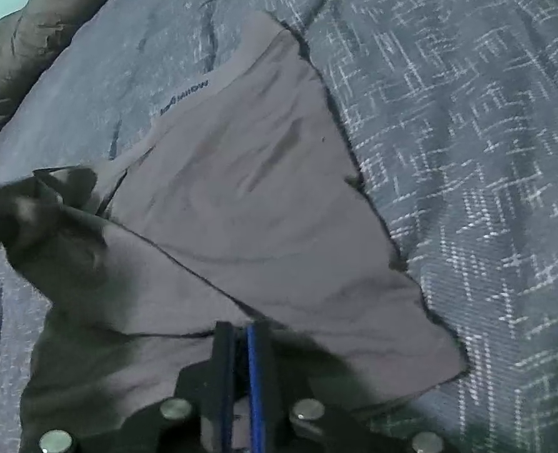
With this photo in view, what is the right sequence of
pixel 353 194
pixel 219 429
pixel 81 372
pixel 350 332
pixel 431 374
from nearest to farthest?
1. pixel 219 429
2. pixel 431 374
3. pixel 350 332
4. pixel 353 194
5. pixel 81 372

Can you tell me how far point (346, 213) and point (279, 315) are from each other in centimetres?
4.6

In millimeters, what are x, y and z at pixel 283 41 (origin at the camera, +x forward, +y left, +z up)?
(211, -5, 110)

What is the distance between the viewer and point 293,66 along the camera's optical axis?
8.03 inches

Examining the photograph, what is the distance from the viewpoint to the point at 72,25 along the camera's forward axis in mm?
759

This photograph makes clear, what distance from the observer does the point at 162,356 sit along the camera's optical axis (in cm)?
16.4

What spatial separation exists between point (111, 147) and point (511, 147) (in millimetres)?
304

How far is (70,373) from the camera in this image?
0.602 feet

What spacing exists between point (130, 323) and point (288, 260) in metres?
0.090

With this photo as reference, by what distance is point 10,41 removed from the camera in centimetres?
78.8

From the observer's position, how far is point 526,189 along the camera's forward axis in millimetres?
112

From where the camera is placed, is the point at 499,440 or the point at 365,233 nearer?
the point at 499,440

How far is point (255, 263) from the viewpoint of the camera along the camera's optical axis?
16.0 cm

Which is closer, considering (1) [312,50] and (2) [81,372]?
(2) [81,372]

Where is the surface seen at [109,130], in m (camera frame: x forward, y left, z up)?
(0.334, 0.160, 0.093)

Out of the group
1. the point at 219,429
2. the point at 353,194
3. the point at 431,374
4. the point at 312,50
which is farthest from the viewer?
the point at 312,50

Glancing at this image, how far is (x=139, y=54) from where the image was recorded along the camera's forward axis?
1.292 feet

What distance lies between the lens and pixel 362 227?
5.54 inches

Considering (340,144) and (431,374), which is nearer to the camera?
(431,374)

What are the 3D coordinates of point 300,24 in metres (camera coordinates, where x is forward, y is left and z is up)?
(0.220, -0.016, 0.128)

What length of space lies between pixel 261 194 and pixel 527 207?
0.113 m

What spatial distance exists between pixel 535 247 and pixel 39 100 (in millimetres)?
906

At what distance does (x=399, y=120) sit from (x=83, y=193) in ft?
0.753
